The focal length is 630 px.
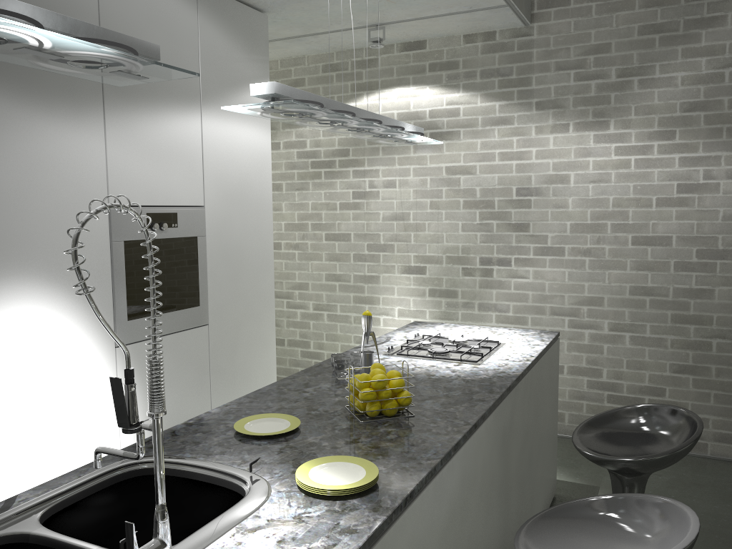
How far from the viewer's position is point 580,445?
7.70 feet

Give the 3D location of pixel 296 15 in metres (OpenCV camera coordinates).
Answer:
(-0.47, -1.75, 4.27)

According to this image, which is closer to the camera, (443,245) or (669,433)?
(669,433)

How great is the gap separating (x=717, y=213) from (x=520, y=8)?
6.14ft

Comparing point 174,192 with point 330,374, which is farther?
point 174,192

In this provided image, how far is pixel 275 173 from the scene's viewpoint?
5596mm

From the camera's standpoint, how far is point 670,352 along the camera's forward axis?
4.34m

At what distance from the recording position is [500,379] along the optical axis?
2640 mm

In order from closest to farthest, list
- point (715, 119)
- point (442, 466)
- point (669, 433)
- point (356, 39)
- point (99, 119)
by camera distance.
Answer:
1. point (442, 466)
2. point (669, 433)
3. point (99, 119)
4. point (715, 119)
5. point (356, 39)

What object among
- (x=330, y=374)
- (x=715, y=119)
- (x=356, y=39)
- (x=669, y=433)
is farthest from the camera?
(x=356, y=39)

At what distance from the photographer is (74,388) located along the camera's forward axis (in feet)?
9.64

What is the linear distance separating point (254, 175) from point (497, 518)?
263 centimetres

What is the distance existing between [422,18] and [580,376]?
2.77m

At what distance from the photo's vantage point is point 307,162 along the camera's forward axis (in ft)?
17.9

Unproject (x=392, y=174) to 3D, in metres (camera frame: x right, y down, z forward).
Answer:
(0.21, -0.81, 5.11)

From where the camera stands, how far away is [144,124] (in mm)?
3267

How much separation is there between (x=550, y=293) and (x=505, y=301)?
34 centimetres

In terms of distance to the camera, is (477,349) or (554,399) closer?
(477,349)

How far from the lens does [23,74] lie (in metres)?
2.66

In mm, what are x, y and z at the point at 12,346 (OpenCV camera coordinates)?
(-1480, 301, 2653)

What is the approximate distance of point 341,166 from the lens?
5.31m

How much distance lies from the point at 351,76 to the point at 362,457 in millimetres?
3995

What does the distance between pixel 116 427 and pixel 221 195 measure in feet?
4.79
